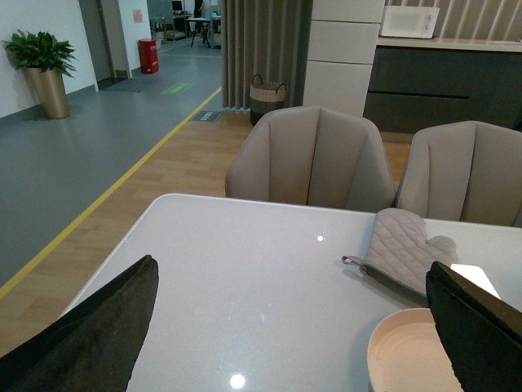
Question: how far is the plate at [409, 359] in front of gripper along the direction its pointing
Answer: Roughly 20 centimeters

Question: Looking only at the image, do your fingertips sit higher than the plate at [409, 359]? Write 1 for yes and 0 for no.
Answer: 1

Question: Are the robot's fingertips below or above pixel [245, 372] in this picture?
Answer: Above

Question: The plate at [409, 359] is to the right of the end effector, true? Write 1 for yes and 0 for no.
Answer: 1

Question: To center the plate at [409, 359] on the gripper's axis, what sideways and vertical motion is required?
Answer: 20 centimeters right, then 34 centimeters down

